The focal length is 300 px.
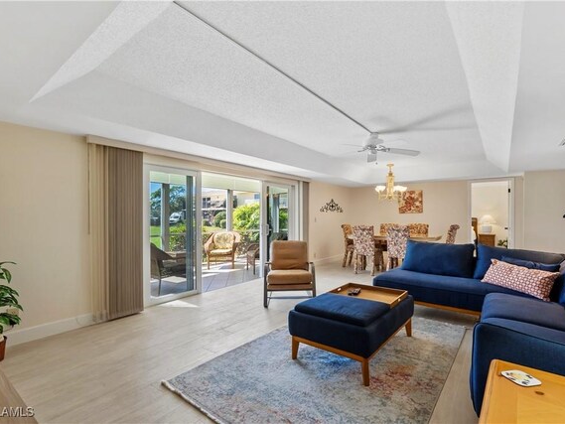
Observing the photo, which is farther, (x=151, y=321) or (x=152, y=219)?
(x=152, y=219)

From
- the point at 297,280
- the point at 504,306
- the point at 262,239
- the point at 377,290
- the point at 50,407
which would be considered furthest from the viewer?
the point at 262,239

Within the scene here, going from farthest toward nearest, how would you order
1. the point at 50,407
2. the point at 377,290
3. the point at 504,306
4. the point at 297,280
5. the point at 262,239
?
the point at 262,239
the point at 297,280
the point at 377,290
the point at 504,306
the point at 50,407

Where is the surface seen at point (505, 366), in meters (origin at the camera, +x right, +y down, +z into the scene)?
(1.01, 0.70, 1.37)

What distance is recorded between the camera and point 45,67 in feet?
6.05

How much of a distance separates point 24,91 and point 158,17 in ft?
4.07

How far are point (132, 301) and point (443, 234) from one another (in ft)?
22.6

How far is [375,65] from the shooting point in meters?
2.37

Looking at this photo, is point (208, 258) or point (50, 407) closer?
point (50, 407)

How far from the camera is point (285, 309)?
406 cm

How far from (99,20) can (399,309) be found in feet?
9.73

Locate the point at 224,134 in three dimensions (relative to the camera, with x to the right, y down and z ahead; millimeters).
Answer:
(-745, -1002, 3917)

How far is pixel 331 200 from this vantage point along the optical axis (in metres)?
7.95

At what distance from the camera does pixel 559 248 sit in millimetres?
5757

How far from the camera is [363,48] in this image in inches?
83.6

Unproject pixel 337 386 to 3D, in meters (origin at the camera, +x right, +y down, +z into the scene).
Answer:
(0.40, 1.27, 2.21)

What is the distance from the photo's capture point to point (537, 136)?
331cm

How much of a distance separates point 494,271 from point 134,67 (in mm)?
4193

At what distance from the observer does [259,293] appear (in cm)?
491

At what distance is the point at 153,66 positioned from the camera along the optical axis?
2418mm

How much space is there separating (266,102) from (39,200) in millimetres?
2535

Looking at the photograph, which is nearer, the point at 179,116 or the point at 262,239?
the point at 179,116

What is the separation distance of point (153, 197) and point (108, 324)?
169 cm
